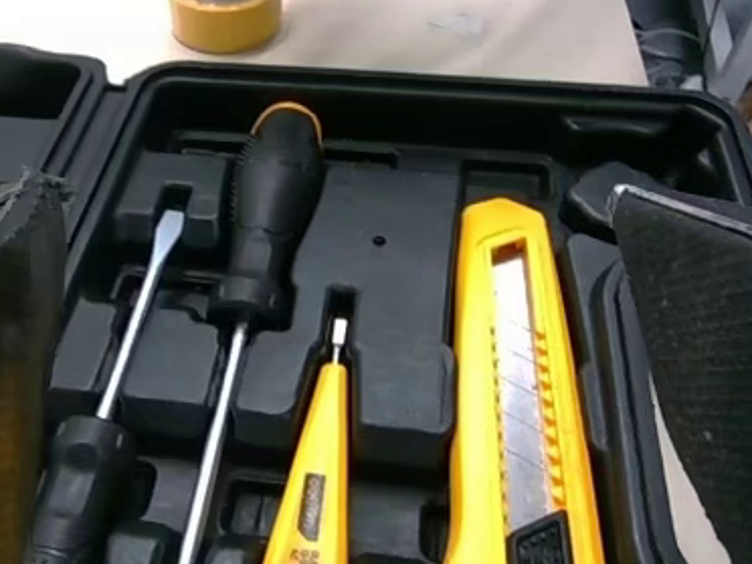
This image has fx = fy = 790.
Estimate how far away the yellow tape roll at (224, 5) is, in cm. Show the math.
Real size: about 4.2 cm
Endpoints: (170, 5), (279, 5)
Apparent size = 279 - 170 = 109 px
Depth = focal length * real size / apparent size = 790 * 4.2 / 109 = 30.4 cm
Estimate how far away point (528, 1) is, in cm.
32.5
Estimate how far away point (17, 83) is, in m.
0.250
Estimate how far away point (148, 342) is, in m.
0.189
